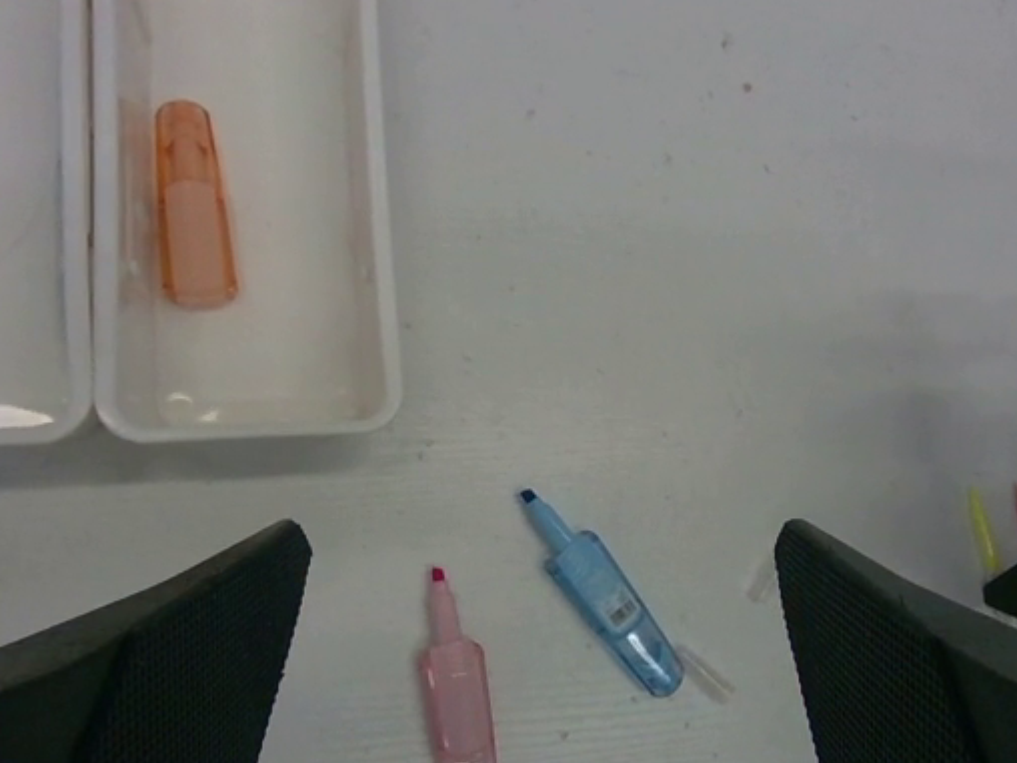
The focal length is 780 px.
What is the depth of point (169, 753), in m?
0.100
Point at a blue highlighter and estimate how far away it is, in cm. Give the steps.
Pixel: (605, 595)
Endpoints: (530, 490), (669, 695)
Span in pixels = √((669 − 530)² + (695 − 490)²) = 248 px
True span ≈ 11.2 cm
Distance from the camera = focal length × true span / span in pixels = 780 × 11.2 / 248 = 35.2 cm
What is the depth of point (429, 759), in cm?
32.5
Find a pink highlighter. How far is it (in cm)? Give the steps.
Pixel: (459, 729)
Endpoints: (425, 713), (489, 704)
Span in pixels = √((489 − 425)² + (713 − 704)²) = 65 px
True span ≈ 2.6 cm
Distance from the camera = focal length × true span / span in pixels = 780 × 2.6 / 65 = 31.2 cm
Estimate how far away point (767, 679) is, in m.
0.382
